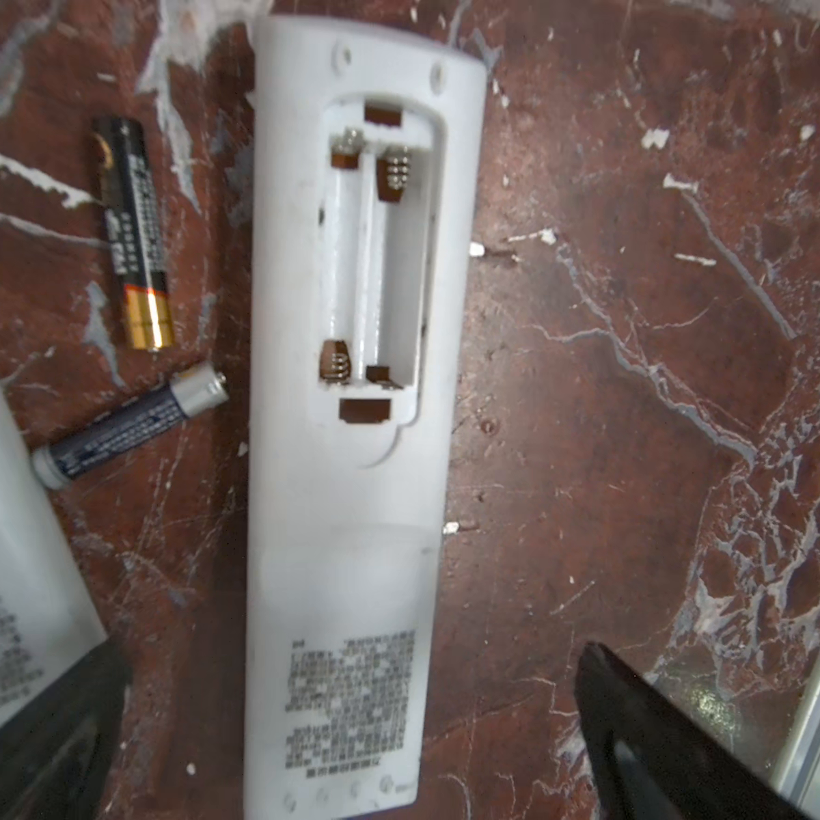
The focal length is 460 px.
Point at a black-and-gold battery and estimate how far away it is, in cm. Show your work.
Pixel: (127, 172)
Edge pixels: (108, 237), (160, 228)
Size in pixels = √((160 − 108)² + (237 − 228)²) = 53 px
Real size ≈ 1.0 cm
Distance = focal length × real size ÷ size in pixels = 460 × 1.0 ÷ 53 = 8.7 cm
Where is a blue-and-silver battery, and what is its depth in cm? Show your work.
Pixel: (195, 391)
Edge pixels: (38, 475), (222, 376)
Size in pixels = √((222 − 38)² + (475 − 376)²) = 209 px
Real size ≈ 4.3 cm
Distance = focal length × real size ÷ size in pixels = 460 × 4.3 ÷ 209 = 9.5 cm
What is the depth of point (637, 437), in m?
0.15
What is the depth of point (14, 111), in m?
0.09
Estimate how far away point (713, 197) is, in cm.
13.6
